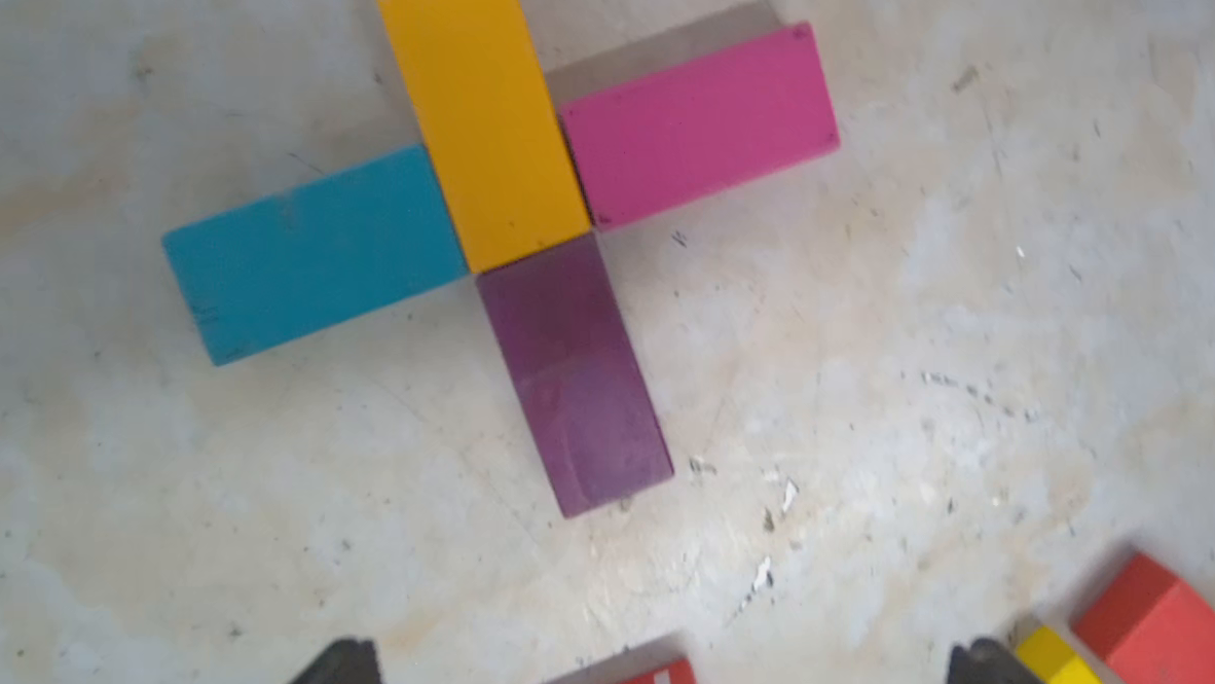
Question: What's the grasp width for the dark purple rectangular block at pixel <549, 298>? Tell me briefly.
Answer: 2.8 cm wide.

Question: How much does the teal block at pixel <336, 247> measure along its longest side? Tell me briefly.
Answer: About 5.9 cm.

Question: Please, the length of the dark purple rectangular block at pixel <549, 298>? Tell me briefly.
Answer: 5.7 cm or so.

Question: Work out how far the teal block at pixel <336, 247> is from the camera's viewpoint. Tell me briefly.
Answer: About 15.0 cm from the camera.

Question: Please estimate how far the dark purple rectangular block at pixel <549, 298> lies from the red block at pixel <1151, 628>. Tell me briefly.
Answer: Just about 17.7 cm.

